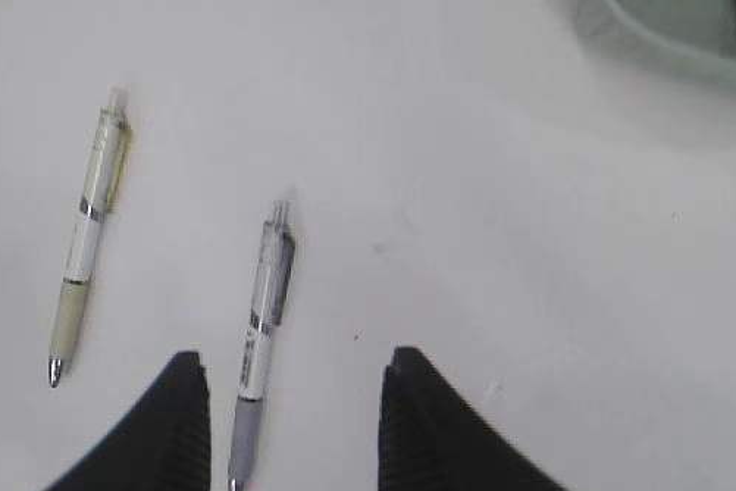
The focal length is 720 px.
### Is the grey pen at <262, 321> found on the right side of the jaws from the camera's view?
no

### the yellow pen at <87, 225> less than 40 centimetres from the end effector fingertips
yes

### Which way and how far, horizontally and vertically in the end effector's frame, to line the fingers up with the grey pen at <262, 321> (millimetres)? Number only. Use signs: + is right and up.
[-11, -108]

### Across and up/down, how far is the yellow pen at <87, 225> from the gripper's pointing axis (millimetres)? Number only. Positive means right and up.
[-94, -73]

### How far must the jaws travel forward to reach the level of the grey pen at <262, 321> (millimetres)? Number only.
184

